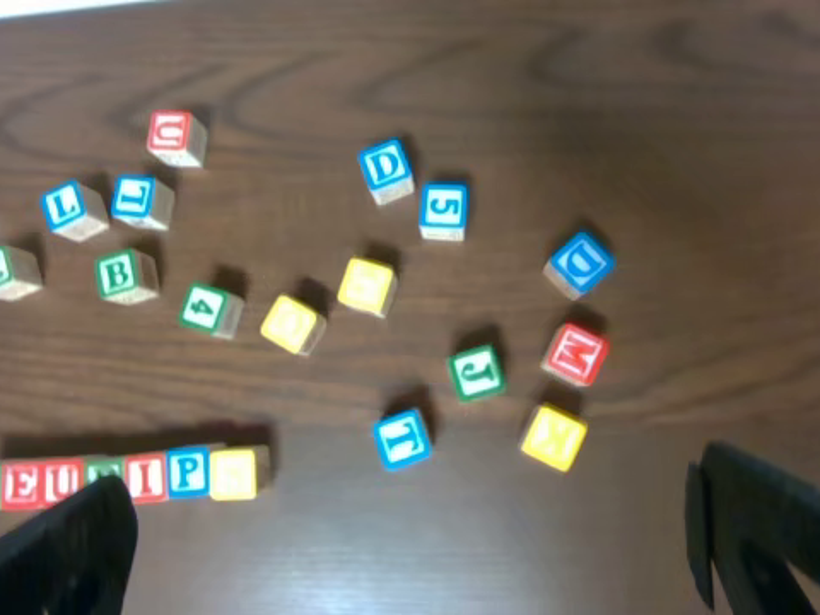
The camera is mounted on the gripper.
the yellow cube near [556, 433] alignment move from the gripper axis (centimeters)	9.7 right, 14.1 down
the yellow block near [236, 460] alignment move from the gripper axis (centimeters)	10.5 left, 17.0 down
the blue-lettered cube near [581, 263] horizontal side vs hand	right
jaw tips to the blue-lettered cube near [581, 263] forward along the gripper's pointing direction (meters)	0.261
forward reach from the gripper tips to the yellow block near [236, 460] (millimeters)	213
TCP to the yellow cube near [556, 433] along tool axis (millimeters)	205
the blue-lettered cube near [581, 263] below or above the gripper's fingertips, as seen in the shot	above
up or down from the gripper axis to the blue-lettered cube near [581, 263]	down
